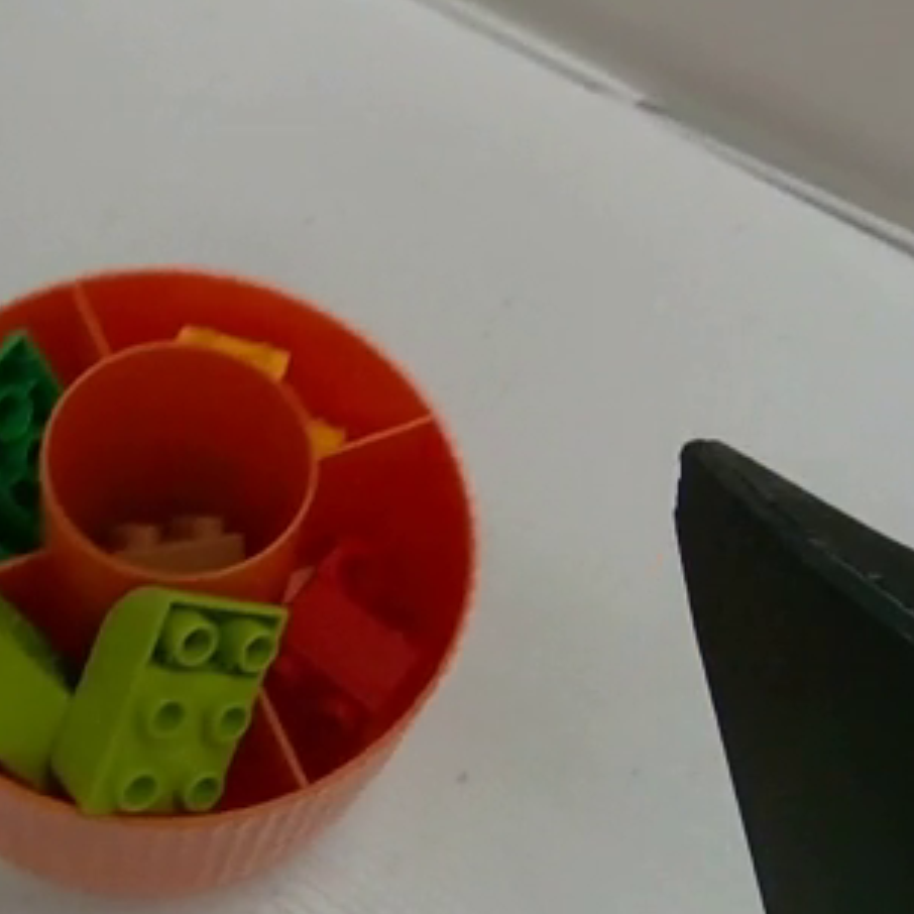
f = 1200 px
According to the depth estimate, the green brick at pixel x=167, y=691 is 24.3 cm from the camera.
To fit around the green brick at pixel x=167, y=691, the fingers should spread 3.6 cm.
